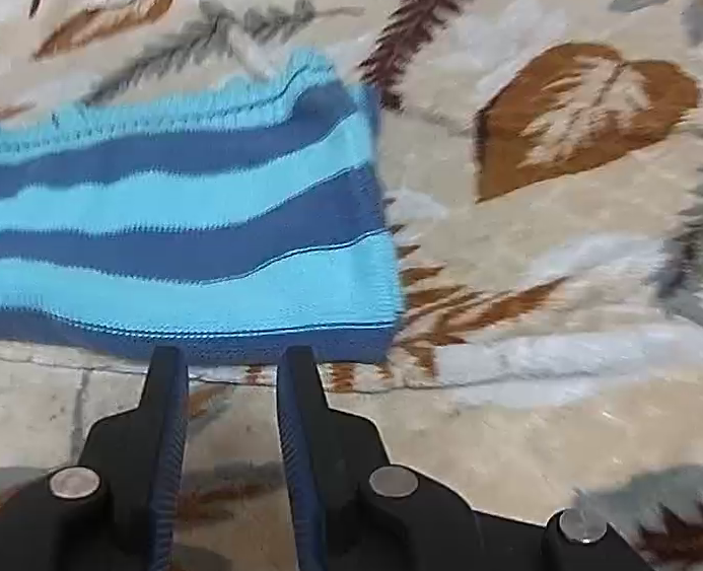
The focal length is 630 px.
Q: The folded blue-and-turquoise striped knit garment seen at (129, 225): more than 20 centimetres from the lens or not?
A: Yes.
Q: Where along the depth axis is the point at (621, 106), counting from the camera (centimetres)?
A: The depth is 32.9 centimetres.
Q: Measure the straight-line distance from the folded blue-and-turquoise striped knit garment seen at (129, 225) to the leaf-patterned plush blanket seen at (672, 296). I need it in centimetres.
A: Around 25.8 centimetres.
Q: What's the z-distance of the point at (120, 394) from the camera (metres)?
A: It's roughly 0.262 metres from the lens.
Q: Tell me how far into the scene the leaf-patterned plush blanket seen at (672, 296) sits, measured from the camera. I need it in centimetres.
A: Somewhere near 25.3 centimetres.
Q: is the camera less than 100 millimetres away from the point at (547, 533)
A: Yes.
